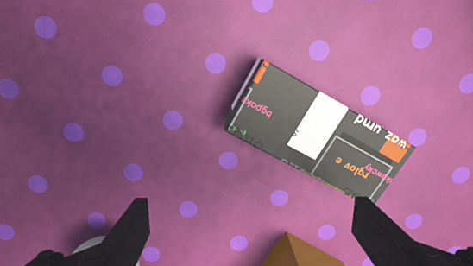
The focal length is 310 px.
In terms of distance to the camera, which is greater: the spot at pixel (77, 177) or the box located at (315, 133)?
That's the spot at pixel (77, 177).
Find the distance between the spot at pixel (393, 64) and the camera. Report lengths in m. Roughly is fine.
Estimated at 0.20 meters.
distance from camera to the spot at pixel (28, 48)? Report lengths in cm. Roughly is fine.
Around 18 centimeters.
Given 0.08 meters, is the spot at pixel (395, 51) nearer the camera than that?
No
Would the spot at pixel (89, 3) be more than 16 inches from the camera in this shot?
No
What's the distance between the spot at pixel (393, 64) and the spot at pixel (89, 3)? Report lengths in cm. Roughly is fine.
Roughly 19 centimeters in a straight line.
